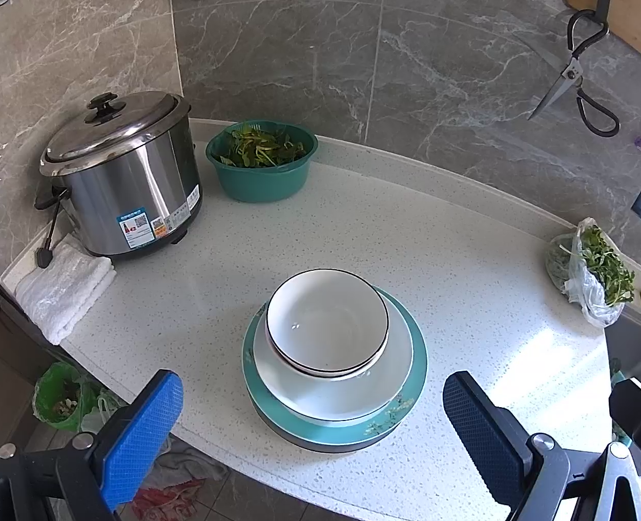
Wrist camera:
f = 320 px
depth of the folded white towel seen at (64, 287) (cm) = 37.4
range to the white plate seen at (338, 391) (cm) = 26.0
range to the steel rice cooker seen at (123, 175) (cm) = 33.9
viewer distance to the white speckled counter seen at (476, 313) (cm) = 41.7
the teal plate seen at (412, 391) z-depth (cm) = 29.6
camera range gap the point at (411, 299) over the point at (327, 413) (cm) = 17.6
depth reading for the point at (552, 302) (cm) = 44.1
